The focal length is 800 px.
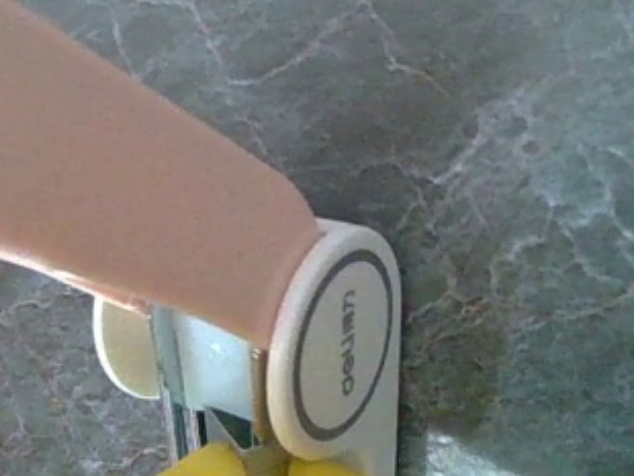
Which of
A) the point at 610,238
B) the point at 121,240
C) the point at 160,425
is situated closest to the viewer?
the point at 121,240

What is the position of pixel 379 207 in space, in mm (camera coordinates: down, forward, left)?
(-4, 98, -8)

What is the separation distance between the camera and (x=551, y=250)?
0.293 ft

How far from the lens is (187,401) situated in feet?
0.31

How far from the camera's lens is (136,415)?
132mm

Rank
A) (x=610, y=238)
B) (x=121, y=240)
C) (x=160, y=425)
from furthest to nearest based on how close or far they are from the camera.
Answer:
1. (x=160, y=425)
2. (x=610, y=238)
3. (x=121, y=240)

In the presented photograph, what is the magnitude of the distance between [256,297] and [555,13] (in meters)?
0.04

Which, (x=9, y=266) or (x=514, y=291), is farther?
(x=9, y=266)

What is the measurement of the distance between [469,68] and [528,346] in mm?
32

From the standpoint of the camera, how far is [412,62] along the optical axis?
0.09 meters

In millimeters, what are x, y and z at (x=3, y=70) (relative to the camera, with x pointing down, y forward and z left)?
(-11, 51, 21)

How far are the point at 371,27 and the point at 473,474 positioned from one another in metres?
0.06

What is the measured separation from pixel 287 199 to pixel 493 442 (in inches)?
1.72

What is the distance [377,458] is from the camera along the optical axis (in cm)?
10.0

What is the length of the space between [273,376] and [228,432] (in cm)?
1.4

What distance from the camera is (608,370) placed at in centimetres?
9.0

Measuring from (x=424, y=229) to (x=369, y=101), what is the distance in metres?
0.02

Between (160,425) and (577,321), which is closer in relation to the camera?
(577,321)

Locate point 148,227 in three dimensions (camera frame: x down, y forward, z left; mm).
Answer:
(-1, 63, 13)

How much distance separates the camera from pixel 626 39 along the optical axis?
3.12 inches

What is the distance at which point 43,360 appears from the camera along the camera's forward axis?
140mm

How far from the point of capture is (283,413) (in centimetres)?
8.1

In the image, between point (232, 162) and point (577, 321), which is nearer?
point (232, 162)
